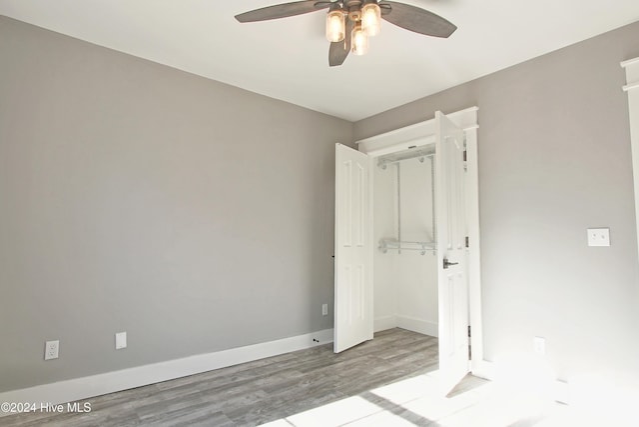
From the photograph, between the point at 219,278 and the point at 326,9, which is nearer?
the point at 326,9

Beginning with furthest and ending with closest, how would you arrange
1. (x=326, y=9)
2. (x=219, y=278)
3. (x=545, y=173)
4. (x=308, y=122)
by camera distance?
(x=308, y=122), (x=219, y=278), (x=545, y=173), (x=326, y=9)

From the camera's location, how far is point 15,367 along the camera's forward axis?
223 cm

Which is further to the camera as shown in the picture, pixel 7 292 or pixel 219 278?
pixel 219 278

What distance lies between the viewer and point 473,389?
265cm

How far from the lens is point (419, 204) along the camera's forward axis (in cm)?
443

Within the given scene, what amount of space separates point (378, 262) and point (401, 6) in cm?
322

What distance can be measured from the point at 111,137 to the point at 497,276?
3222 mm

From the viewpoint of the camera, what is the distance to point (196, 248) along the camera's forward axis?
9.83 ft

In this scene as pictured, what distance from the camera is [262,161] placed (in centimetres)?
345

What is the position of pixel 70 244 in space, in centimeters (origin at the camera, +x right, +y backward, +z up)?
(-174, -245, -22)

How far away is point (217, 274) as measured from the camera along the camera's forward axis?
3107mm

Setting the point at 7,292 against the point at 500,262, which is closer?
the point at 7,292

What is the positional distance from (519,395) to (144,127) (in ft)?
11.5

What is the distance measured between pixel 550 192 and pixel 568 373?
1279 mm

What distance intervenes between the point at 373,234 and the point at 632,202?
2.53 meters

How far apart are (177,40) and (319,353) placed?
118 inches

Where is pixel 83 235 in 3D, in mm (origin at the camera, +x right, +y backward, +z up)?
(-1686, -2496, -157)

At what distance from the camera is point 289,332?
11.6 ft

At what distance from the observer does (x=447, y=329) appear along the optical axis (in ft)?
8.46

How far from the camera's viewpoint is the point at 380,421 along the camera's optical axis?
2170 millimetres

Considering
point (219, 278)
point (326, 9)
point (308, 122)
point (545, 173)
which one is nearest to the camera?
point (326, 9)

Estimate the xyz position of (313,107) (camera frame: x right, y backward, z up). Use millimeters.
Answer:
(-71, -3824, 1158)
